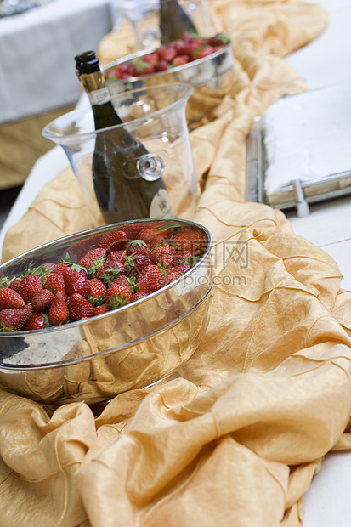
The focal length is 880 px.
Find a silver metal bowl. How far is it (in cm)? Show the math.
Position in the image: (190, 73)
Edge pixels: (107, 80), (231, 82)
Span in the image = sqrt((231 - 107)^2 + (82 - 80)^2) = 124 px
True span: about 22.1 cm
Distance = focal length * true span / span in the image = 880 * 22.1 / 124 = 156.8 cm
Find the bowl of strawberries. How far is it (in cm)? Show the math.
Position in the image: (180, 69)
Edge pixels: (104, 70), (231, 72)
Span in the image = sqrt((231 - 104)^2 + (72 - 70)^2) = 127 px
True span: about 22.9 cm
Distance = focal length * true span / span in the image = 880 * 22.9 / 127 = 158.7 cm
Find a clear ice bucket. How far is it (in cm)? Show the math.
Position in the image: (150, 131)
Edge pixels: (44, 129), (192, 156)
Span in the image = sqrt((192 - 44)^2 + (156 - 129)^2) = 150 px
True span: about 21.3 cm
Distance = focal length * true span / span in the image = 880 * 21.3 / 150 = 125.0 cm
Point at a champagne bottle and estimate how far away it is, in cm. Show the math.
Position in the image: (121, 156)
Edge pixels: (82, 54), (141, 218)
Span in the image = sqrt((141 - 82)^2 + (218 - 54)^2) = 174 px
True span: about 23.9 cm
Distance = focal length * true span / span in the image = 880 * 23.9 / 174 = 120.9 cm
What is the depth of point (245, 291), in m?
1.08
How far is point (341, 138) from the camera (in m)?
1.30
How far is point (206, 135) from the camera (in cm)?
149.1
